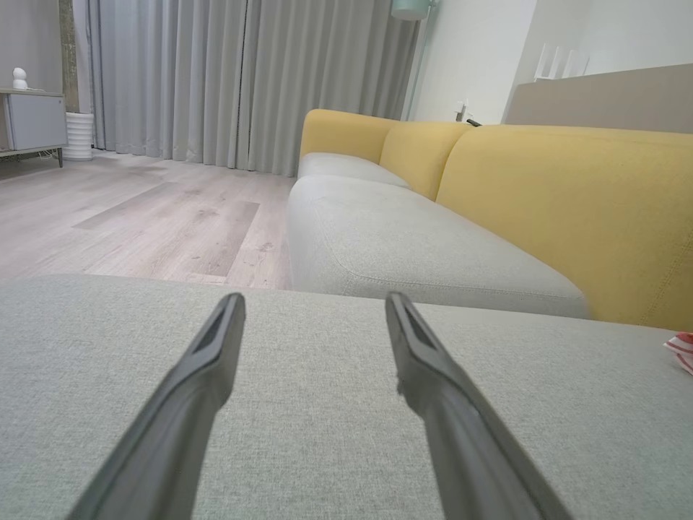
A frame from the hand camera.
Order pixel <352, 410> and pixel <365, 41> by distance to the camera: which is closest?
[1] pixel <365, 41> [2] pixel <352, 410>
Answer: 2
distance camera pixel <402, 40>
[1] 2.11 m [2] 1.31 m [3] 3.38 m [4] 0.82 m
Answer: 3
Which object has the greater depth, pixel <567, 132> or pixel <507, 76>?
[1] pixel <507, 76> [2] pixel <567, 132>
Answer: 1
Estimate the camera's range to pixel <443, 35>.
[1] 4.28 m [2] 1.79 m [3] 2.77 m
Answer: 3
